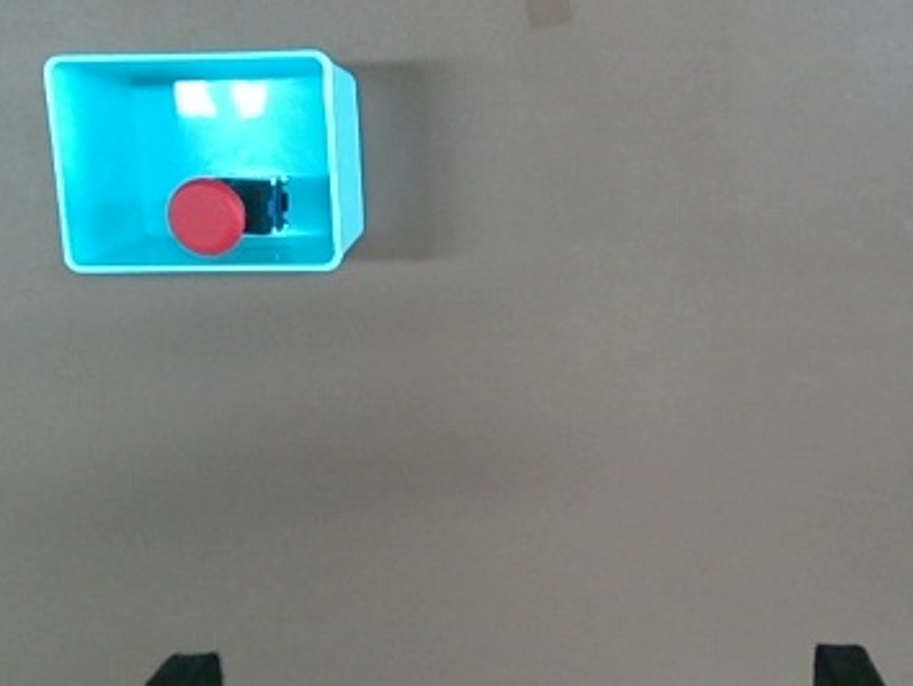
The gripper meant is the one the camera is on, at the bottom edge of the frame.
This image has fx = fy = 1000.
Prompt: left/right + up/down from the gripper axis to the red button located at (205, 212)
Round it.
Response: In the gripper's own frame, pointing the fingers straight at the red button located at (205, 212) calls for a shift of 0.18 meters to the left and 0.07 meters up.

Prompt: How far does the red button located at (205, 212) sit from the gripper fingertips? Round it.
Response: Around 0.39 meters to the red button located at (205, 212).

